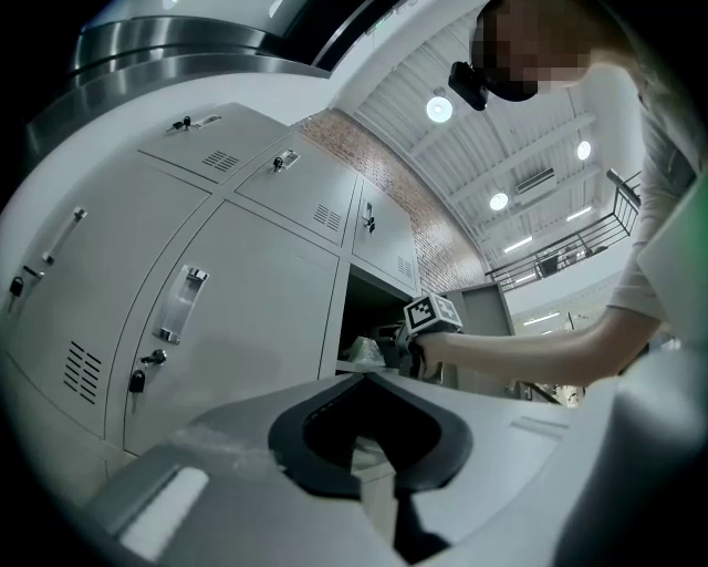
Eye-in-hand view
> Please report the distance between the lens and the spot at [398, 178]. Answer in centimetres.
It's about 216.9 centimetres away.
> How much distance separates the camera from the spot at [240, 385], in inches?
It's 6.7 inches away.
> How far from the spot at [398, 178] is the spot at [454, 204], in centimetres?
256.7 centimetres
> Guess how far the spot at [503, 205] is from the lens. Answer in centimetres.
Roughly 286.5 centimetres.
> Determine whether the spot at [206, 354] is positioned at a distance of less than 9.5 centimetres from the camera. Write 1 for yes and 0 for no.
0
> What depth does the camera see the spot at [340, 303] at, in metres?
Looks like 0.317 metres.
